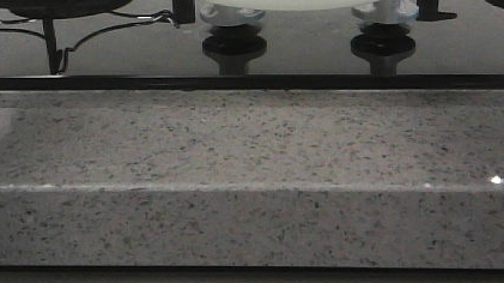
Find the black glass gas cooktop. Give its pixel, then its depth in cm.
(483, 50), 48.4 cm
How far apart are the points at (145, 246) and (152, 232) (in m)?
0.008
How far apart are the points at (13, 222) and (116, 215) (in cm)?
4.3
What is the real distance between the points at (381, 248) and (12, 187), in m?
0.15
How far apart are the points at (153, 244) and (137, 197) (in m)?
0.02
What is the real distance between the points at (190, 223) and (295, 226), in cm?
4.2
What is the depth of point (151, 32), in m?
0.84
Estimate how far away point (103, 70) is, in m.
0.86
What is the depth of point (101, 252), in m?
0.24
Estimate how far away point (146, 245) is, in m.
0.24
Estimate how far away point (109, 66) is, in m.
0.86
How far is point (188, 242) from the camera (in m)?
0.24
